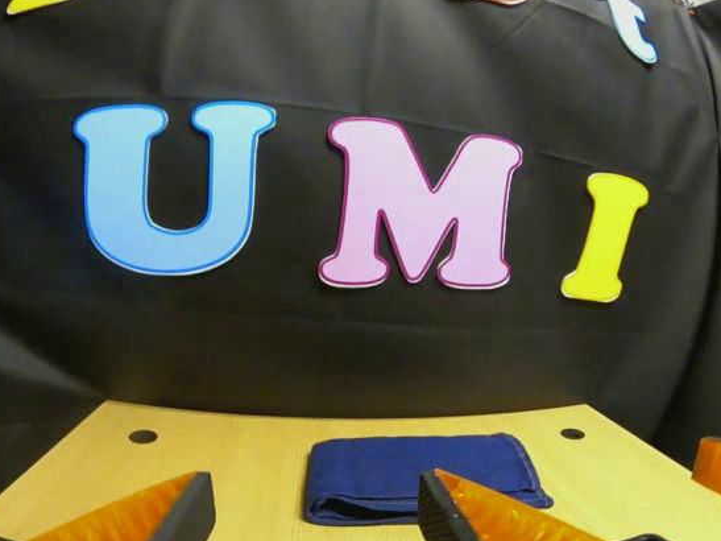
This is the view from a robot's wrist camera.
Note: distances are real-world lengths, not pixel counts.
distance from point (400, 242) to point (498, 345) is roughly 311 mm
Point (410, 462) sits 609 mm from the camera.
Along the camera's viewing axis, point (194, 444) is 640 mm out.
